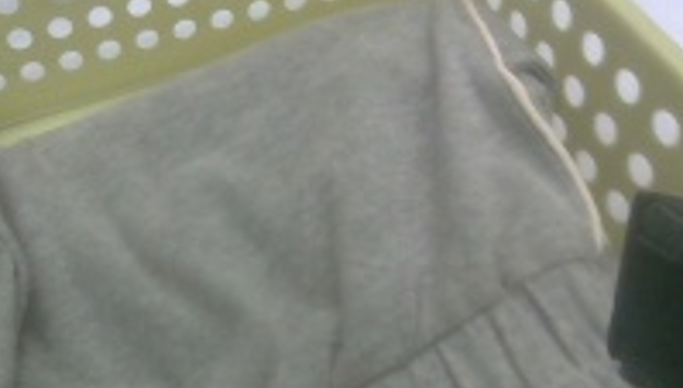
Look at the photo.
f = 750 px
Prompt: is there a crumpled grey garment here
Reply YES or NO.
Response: YES.

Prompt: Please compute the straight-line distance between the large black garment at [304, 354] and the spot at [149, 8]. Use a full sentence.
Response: I can't spot any large black garment.

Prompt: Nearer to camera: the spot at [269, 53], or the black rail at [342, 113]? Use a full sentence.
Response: I can't answer that: there isn't a black rail in the photo.

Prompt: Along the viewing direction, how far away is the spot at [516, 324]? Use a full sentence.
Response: Seen from the camera, the spot at [516, 324] lies at a depth of 0.181 m.

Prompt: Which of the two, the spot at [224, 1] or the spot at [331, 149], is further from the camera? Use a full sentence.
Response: From the camera's viewpoint, the farther of the spot at [224, 1] and the spot at [331, 149] is the spot at [224, 1].

